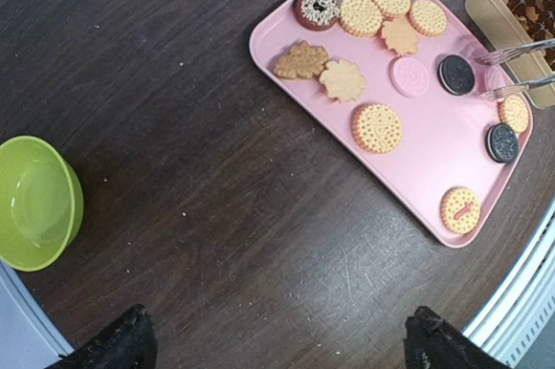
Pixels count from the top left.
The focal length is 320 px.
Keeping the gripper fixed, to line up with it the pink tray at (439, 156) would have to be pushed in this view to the left.
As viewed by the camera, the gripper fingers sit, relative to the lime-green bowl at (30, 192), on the right.
